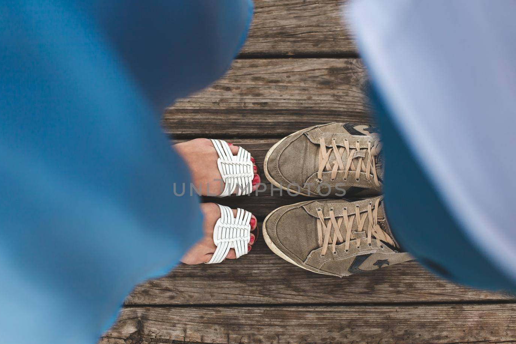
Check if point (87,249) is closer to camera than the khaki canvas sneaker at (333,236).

yes

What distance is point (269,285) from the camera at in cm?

55.5 centimetres

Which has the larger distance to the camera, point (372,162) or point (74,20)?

point (372,162)

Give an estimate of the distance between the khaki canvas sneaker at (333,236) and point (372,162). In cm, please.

12.4 centimetres

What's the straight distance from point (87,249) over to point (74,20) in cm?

14.1 centimetres

